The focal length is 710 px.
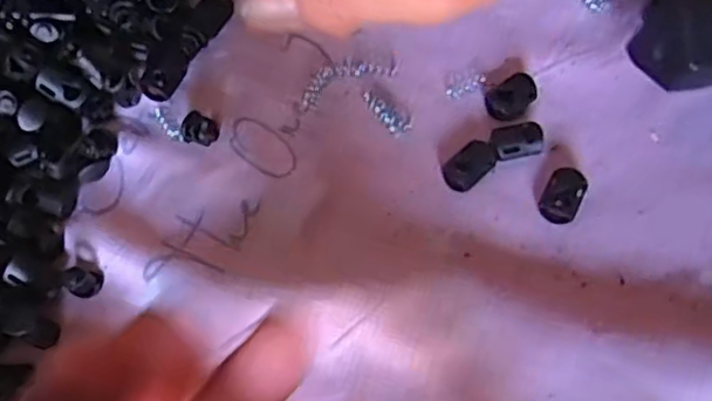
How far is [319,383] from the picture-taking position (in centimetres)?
24.8

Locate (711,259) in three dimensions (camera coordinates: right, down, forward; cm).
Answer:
(13.1, 2.2, 26.1)

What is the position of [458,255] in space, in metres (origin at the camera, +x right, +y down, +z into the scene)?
(0.039, 0.020, 0.266)

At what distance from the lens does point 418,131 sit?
29.1 cm

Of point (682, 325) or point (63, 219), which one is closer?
point (682, 325)

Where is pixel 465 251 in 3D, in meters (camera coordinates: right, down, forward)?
(0.041, 0.019, 0.266)

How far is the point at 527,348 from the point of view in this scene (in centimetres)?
23.6

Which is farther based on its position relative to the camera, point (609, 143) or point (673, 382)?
point (609, 143)

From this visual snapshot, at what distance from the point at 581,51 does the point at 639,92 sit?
0.030 meters

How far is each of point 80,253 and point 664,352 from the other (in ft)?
0.696

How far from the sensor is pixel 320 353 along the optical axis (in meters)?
0.252

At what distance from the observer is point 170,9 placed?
1.001ft

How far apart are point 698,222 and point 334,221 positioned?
0.454 feet

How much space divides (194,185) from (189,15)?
0.080m

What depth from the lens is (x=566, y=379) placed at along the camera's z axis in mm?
232

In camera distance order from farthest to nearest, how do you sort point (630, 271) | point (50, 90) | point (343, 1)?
point (50, 90), point (630, 271), point (343, 1)

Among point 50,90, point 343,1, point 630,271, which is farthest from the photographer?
point 50,90

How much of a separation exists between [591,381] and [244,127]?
16.4 centimetres

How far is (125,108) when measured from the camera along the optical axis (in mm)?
296

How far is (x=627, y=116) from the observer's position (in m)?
0.288

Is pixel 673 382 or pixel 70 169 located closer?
pixel 673 382

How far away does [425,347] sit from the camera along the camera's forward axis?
9.59 inches
